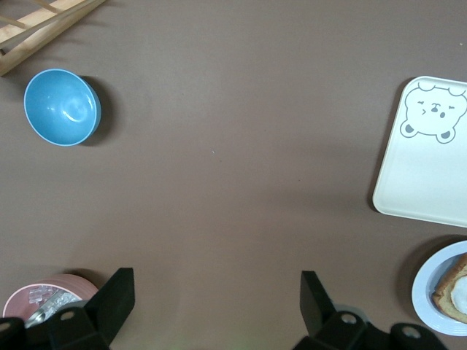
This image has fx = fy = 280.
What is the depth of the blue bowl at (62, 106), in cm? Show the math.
Real span ≈ 13.0 cm
Edges: (36, 132), (86, 82)
Span in pixels = √((86 − 36)² + (132 − 82)²) = 71 px
Distance from the camera = focal length × real span / span in pixels = 280 × 13.0 / 71 = 51.3 cm
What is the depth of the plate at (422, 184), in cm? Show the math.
Real span ≈ 26.8 cm
Edges: (418, 218), (441, 79)
Span in pixels = √((441 − 418)² + (218 − 79)²) = 141 px
Distance from the camera = focal length × real span / span in pixels = 280 × 26.8 / 141 = 53.2 cm
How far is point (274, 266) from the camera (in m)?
0.61
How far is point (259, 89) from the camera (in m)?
0.53
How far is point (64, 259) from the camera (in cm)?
63.0
